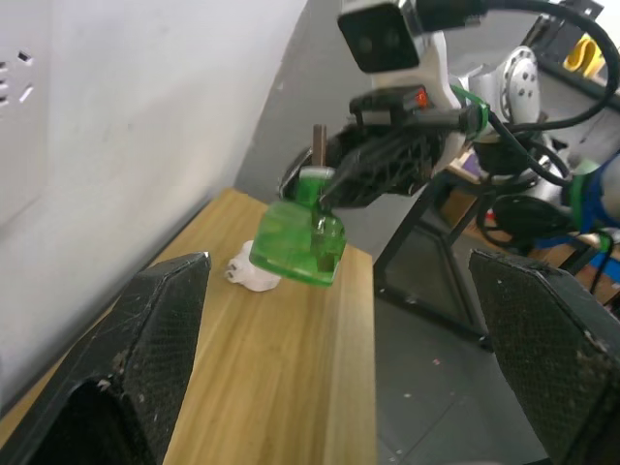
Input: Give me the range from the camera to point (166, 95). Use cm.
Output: around 33.7 cm
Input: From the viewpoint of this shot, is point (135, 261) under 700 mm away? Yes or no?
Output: yes
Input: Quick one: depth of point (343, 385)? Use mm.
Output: around 408 mm
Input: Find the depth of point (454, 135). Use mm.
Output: around 225 mm
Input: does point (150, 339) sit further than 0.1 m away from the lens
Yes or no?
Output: no
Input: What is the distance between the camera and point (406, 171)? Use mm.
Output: around 220 mm
